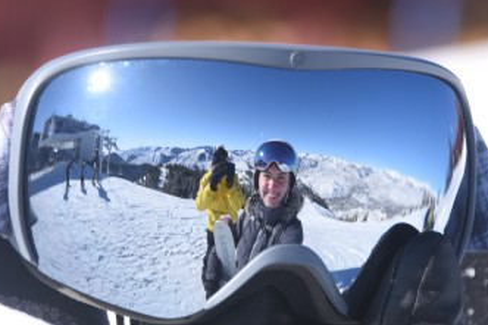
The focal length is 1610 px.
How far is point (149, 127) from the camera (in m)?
0.596
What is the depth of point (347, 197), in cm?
60.5
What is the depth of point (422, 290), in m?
0.597
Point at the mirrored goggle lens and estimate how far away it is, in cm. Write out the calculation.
Location: (160, 162)
Edge pixels: (11, 188), (469, 140)
Apparent size = √((469 − 11)² + (188 − 140)²) = 461 px
Real size ≈ 17.3 cm
Depth = focal length × real size / apparent size = 1610 × 17.3 / 461 = 60.4 cm
